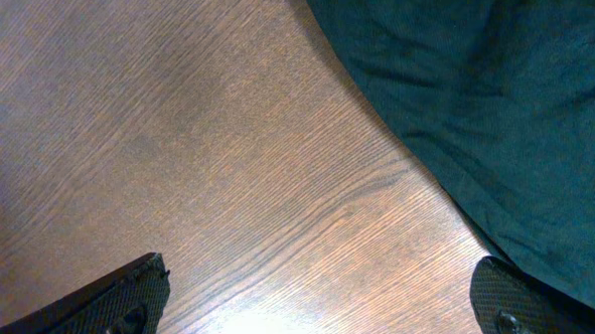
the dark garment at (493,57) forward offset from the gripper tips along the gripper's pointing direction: 17.1 centimeters
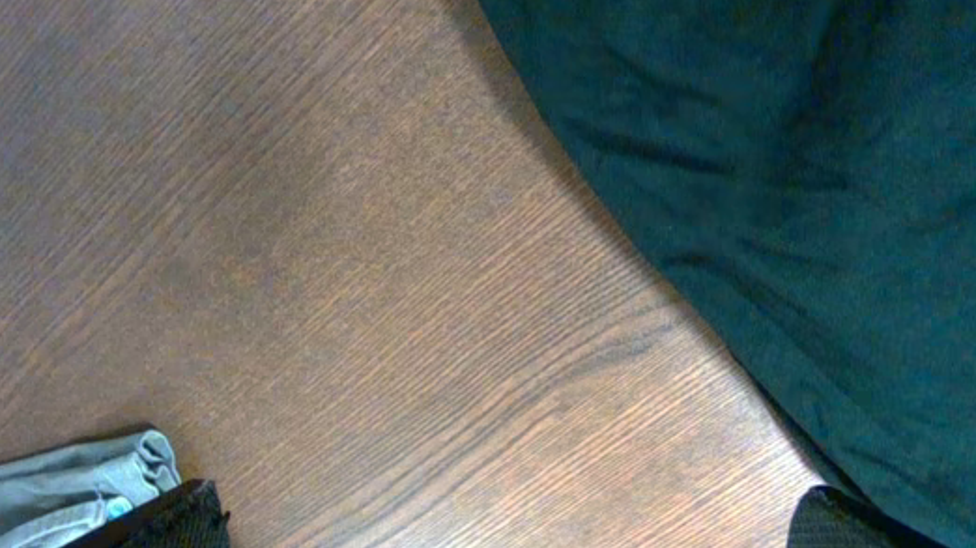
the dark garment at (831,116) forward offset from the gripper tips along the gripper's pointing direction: 17.2 centimeters
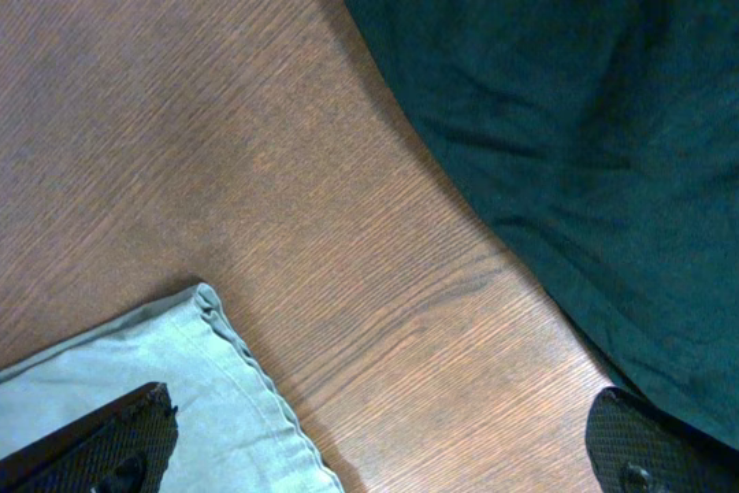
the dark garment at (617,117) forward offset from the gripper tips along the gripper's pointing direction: 17.2 centimeters
